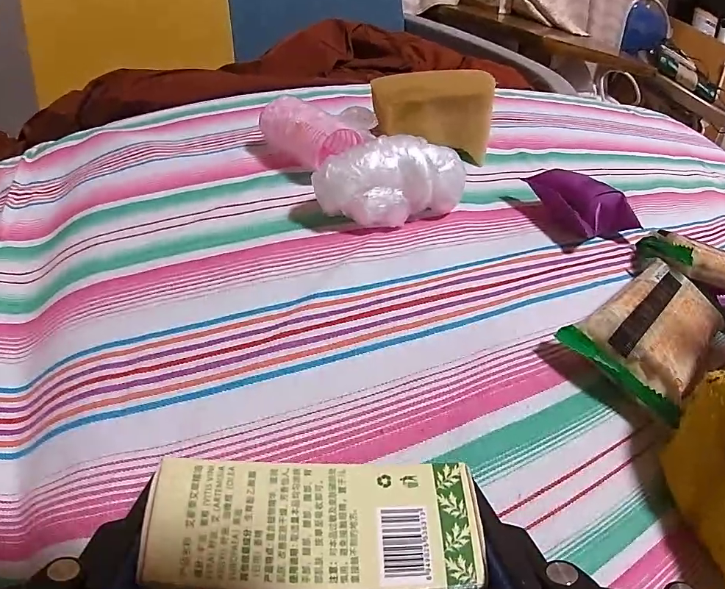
The surface at column 340, row 178 is at a depth of 0.20 m.
From the striped table seen at column 168, row 318 to the cardboard box seen at column 311, row 527 it is 0.11 m.
Relative to the camera, the surface at column 620, row 398 sits at a depth of 0.15 m.
The cardboard box seen at column 311, row 527 sits 0.08 m from the camera.
Measured in 3D, the distance from the surface at column 37, row 470 to the surface at column 620, row 398 is 0.21 m.
In camera coordinates, the striped table seen at column 168, row 318 has a depth of 0.16 m.
Ranking the surface at column 493, row 344 and the surface at column 440, row 217 by depth, the farther comes out as the surface at column 440, row 217.
